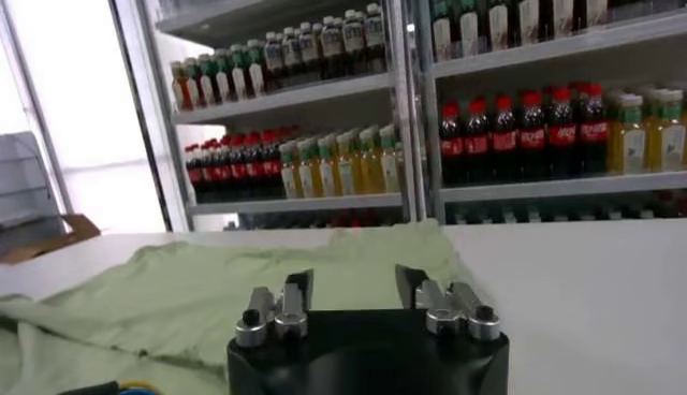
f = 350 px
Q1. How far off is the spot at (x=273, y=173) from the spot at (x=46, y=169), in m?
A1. 2.345

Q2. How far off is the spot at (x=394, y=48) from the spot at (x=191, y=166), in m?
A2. 0.904

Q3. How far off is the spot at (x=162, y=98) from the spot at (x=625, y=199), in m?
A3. 2.275

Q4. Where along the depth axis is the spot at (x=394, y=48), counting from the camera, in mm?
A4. 886

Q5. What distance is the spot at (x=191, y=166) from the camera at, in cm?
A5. 136.2

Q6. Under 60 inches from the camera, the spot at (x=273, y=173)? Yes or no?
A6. Yes.

